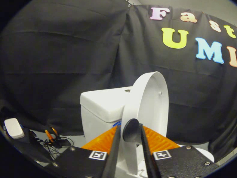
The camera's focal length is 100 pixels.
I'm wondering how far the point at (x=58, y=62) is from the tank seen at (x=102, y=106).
78.7 centimeters
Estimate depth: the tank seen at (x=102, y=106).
19.3 centimeters
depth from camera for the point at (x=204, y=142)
70.7 centimeters
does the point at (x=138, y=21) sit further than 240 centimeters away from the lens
no
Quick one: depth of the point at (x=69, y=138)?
81.8 centimeters
